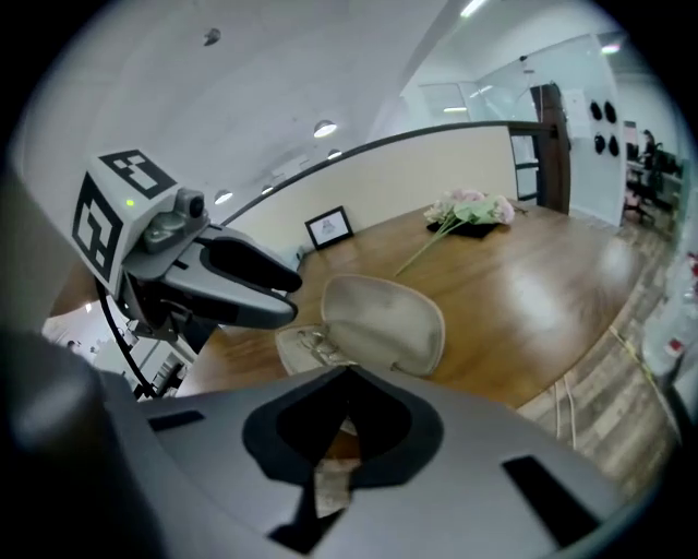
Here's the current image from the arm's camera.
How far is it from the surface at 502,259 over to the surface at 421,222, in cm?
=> 28.4 cm.
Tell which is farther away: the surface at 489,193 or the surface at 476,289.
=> The surface at 489,193.
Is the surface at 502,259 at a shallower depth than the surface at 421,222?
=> Yep.
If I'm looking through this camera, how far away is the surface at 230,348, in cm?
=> 30.9 cm.
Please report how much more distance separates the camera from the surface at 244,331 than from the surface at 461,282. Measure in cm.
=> 13.9 cm.
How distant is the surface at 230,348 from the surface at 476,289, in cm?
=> 47.4 cm.
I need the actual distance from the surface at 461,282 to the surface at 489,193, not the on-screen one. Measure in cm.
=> 64.2 cm.
